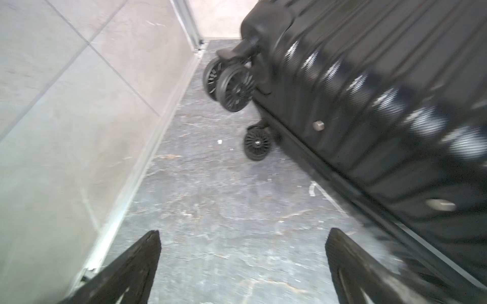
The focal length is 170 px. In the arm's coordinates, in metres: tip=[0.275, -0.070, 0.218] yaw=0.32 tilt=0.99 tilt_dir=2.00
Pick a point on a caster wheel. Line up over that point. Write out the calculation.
Caster wheel: at (257, 138)
Where the gripper would land: (262, 247)
Offset right in the image ≈ 0.003 m
Offset up in the image ≈ 0.161 m
Image right, in the arm's axes = (cos(yaw), sin(yaw)) = (cos(0.32), sin(0.32)) = (0.949, 0.315)
Image up, in the arm's axes = (-sin(yaw), cos(yaw)) = (-0.315, 0.949)
Move = offset right × image right + offset up × image up = 0.003 × (0.949, 0.315) + 0.161 × (-0.315, 0.949) = (-0.048, 0.154) m
New position = tip + move = (0.275, -0.070) + (-0.048, 0.154) = (0.227, 0.084) m
Distance to move = √((-0.048)² + 0.154²) = 0.161 m
Lined up already (within 0.02 m)? 0.161 ≥ 0.02, so no
